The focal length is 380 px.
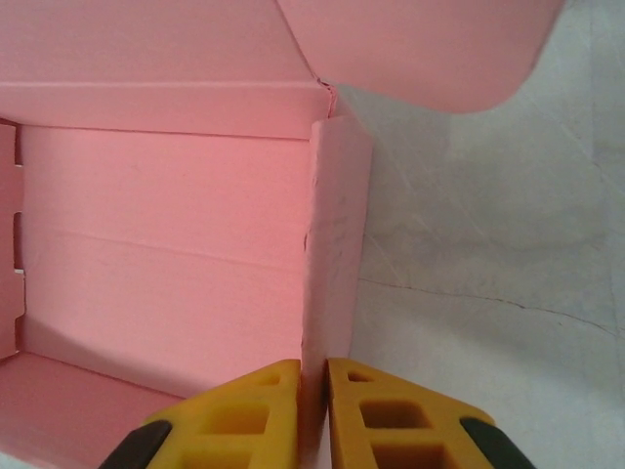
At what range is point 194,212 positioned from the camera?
0.135m

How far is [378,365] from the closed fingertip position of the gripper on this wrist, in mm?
36

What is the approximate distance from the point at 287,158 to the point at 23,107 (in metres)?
0.099

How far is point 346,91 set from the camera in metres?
0.115

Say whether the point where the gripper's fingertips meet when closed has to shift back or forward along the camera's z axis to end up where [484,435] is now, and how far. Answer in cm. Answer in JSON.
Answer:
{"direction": "back", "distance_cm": 3.5}

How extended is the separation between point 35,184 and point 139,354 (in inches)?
3.29

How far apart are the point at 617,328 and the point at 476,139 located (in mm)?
62

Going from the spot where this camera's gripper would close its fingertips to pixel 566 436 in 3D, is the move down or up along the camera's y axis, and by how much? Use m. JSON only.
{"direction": "down", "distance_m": 0.020}

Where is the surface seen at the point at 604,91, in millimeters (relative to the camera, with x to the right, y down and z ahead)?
(74, -36, 95)

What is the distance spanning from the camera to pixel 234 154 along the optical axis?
0.127m

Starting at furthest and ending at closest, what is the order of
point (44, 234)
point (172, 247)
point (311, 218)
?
point (44, 234) → point (172, 247) → point (311, 218)

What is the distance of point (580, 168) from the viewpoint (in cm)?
9.8

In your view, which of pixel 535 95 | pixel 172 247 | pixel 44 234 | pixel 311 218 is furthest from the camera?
pixel 44 234

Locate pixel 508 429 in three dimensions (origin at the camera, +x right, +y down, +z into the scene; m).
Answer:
(0.058, 0.056, 0.110)

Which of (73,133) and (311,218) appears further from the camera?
(73,133)

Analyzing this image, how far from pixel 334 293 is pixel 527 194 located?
60mm

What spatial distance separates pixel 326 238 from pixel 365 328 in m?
0.052

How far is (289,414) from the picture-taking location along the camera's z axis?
2.58 inches

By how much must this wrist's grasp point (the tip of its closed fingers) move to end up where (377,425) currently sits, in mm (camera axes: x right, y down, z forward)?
(12, 1, -21)

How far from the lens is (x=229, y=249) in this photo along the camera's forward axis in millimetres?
132

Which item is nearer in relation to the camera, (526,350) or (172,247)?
(526,350)

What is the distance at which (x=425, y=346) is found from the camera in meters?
0.116

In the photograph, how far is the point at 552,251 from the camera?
4.01 inches

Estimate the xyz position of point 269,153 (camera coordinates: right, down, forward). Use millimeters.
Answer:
(-12, -26, 123)

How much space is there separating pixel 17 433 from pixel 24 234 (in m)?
0.079

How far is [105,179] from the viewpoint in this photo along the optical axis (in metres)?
0.147

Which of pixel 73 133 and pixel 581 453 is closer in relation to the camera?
pixel 581 453
